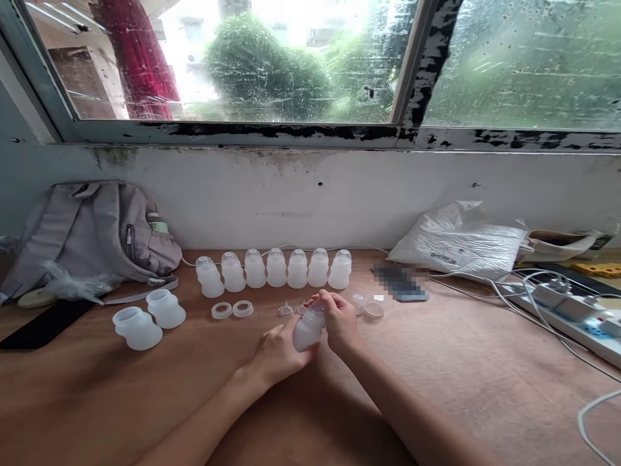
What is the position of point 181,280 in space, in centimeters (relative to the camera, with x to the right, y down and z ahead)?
(-35.9, 17.7, 53.5)

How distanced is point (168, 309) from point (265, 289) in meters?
0.216

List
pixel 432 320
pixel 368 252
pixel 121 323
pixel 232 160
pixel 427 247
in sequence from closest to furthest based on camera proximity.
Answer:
pixel 121 323, pixel 432 320, pixel 232 160, pixel 427 247, pixel 368 252

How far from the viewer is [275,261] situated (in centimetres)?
48.6

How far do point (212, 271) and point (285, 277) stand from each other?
0.575ft

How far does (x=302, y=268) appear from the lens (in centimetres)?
49.5

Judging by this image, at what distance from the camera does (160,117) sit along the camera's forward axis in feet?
5.848

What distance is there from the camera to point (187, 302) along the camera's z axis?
45.9 centimetres

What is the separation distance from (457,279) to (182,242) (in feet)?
2.876

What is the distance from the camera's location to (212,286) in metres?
0.462

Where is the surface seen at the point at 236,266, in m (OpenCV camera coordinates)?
(-0.174, 0.103, 0.462)

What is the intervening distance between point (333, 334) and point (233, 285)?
284mm

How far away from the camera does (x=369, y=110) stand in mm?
558

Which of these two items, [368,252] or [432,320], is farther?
[368,252]

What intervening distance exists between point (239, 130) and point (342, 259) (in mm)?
515

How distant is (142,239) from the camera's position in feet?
1.632

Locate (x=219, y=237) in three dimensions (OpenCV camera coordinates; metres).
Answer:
(-0.316, 0.019, 0.682)

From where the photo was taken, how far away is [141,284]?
491mm

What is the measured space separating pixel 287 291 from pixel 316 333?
0.193 m

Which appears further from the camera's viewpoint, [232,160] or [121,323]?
[232,160]

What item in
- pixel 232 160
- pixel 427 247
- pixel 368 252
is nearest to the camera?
pixel 232 160

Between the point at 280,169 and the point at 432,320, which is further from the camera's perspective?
the point at 280,169

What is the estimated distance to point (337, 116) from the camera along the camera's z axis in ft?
1.813
